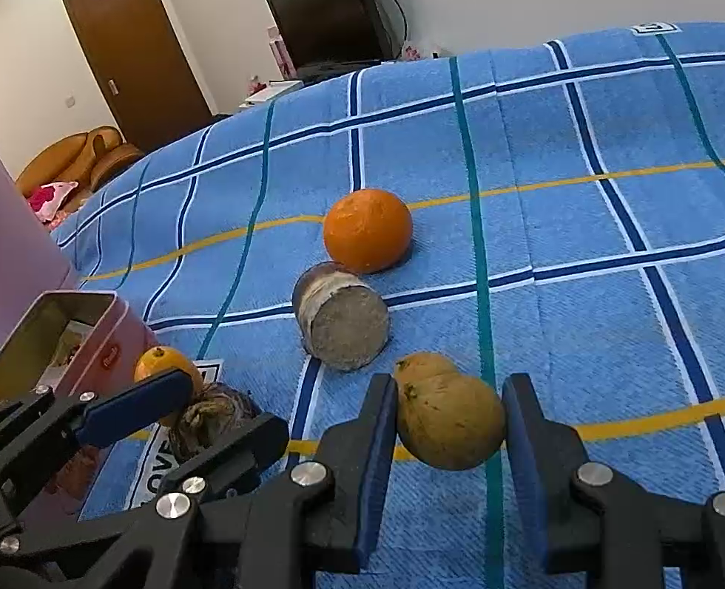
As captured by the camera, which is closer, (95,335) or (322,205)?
(95,335)

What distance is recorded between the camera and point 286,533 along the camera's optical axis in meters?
0.067

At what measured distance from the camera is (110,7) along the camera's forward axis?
3.104 meters

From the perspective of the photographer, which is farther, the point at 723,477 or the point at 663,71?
the point at 663,71

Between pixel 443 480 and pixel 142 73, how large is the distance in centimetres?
455.3

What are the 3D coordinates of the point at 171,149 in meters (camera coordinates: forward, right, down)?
(0.405, -0.194, -0.137)

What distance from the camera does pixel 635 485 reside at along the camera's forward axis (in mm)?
67

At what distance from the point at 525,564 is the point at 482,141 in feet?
0.793

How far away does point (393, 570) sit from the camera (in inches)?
4.85

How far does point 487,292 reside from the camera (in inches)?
7.69

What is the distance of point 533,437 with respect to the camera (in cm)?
8.7

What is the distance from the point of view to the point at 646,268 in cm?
16.6

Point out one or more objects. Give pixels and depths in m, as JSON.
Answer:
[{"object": "tan round fruit", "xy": [450, 423], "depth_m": 0.104}]

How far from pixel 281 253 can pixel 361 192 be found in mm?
74

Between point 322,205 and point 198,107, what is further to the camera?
point 198,107

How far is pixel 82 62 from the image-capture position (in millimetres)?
3179

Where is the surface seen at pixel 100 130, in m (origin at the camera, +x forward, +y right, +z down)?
(3.220, -2.297, -1.316)

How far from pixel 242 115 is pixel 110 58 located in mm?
4219
